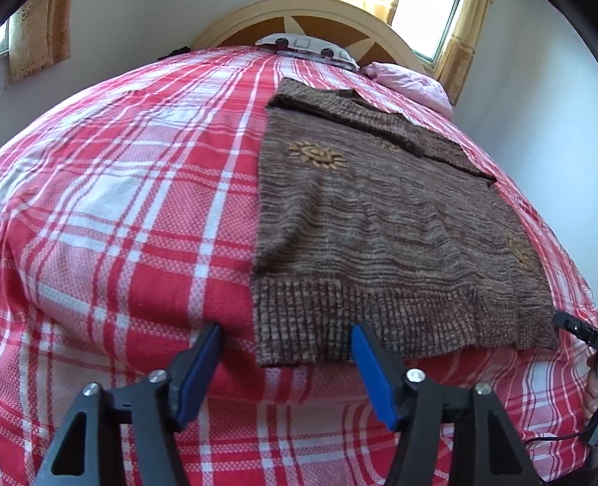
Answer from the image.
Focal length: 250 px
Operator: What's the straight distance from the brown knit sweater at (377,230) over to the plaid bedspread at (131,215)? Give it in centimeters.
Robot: I'd say 16.0 centimeters.
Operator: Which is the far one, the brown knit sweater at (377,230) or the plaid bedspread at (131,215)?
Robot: The more distant is the brown knit sweater.
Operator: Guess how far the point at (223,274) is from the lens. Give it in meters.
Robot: Its depth is about 0.118 meters.
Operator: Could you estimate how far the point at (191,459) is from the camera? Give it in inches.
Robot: Roughly 4.0 inches from the viewpoint.
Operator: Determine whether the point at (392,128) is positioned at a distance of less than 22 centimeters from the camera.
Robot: No
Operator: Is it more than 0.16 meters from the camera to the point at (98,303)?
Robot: No
